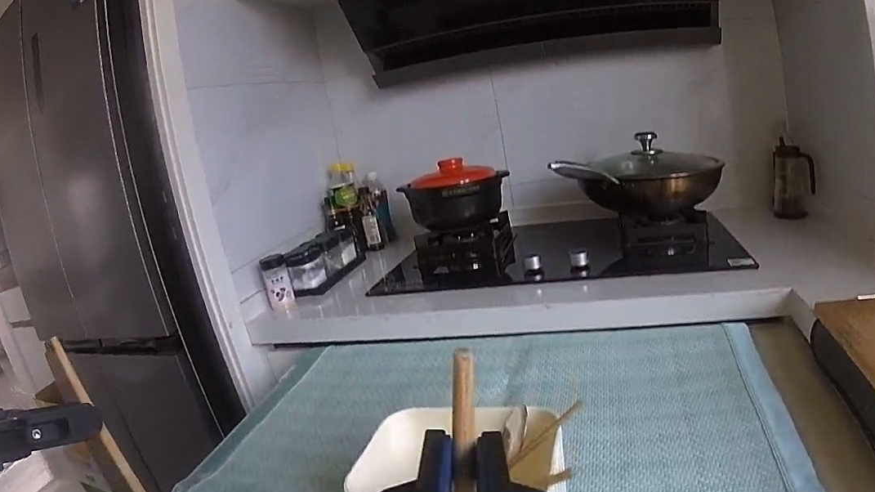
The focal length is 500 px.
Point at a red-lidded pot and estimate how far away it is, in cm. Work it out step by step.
Location: (457, 196)
Edge pixels: (414, 218), (500, 170)
Span in pixels = sqrt((500 - 414)**2 + (218 - 170)**2) = 98 px
Physical span ~ 21.6 cm
Distance = focal length * physical span / span in pixels = 500 * 21.6 / 98 = 110.2 cm
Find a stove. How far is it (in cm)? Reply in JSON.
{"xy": [484, 256], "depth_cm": 106.1}
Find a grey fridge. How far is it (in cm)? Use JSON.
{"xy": [66, 178], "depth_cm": 92.9}
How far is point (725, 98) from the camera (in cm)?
107.9
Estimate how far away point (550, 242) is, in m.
1.119
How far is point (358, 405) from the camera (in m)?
0.735
